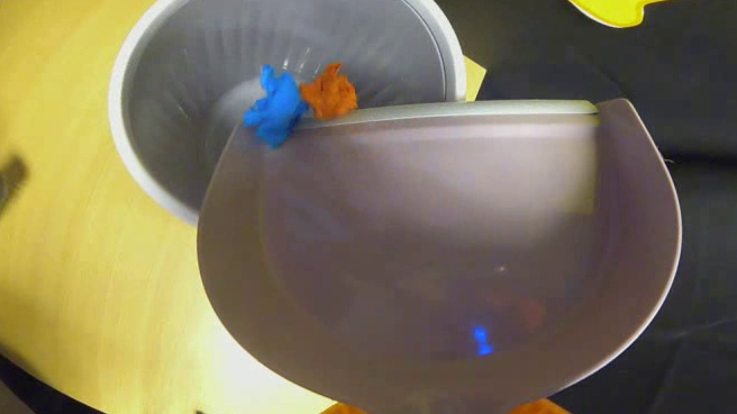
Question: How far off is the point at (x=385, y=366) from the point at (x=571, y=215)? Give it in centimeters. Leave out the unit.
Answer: 11.8

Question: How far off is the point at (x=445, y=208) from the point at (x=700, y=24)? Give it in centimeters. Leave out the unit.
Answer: 24.6

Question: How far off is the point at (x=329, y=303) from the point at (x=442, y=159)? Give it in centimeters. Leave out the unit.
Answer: 9.3

